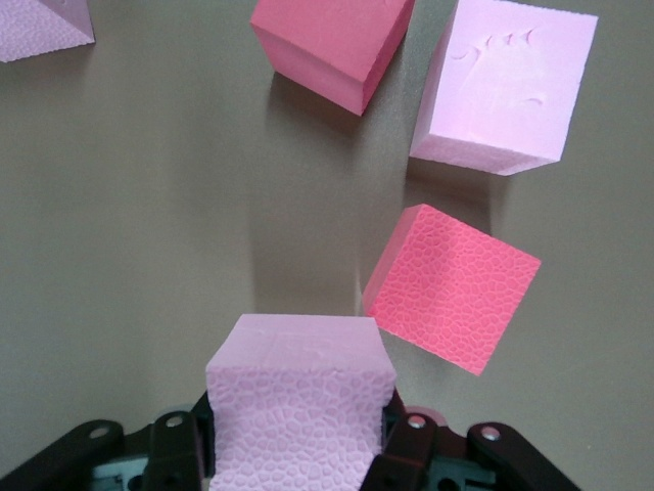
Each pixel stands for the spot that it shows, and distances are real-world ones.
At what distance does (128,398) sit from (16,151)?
0.17 meters

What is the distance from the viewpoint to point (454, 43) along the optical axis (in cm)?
17.5

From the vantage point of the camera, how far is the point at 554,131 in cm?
17.5

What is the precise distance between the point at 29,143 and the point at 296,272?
0.614 ft

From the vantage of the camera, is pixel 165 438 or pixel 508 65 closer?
pixel 165 438

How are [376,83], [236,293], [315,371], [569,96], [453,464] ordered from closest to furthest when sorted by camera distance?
[453,464] → [315,371] → [569,96] → [376,83] → [236,293]

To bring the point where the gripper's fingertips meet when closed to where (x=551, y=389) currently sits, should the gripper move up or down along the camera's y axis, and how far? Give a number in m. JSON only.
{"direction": "down", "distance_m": 0.023}

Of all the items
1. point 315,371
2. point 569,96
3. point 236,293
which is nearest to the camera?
point 315,371

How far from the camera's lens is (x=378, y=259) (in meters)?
0.24

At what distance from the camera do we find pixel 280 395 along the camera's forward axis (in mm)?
125

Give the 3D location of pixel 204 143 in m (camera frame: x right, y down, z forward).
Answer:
(-0.077, -0.065, 0.241)

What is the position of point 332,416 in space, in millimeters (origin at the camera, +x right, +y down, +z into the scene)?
(1, 54, 127)

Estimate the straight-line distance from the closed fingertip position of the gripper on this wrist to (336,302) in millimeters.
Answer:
87

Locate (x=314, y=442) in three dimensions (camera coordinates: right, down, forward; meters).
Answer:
(-0.005, 0.063, 0.129)

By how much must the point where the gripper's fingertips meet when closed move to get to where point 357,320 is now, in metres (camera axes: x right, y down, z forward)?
(0.022, -0.033, 0.002)

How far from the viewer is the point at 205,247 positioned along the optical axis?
246 millimetres

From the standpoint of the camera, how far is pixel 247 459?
12.9 centimetres

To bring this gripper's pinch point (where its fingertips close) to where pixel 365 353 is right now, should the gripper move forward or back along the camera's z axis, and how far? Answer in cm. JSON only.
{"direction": "back", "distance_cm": 2.8}

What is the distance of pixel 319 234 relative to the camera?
242 millimetres

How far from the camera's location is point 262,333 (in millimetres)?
149

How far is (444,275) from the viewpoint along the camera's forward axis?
0.18 meters

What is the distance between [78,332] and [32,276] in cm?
4.7

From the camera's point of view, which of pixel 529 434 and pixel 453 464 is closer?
pixel 453 464

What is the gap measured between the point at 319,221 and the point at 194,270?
84 mm

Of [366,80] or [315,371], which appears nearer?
[315,371]

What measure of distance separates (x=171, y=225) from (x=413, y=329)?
160 millimetres

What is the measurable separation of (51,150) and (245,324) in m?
0.19
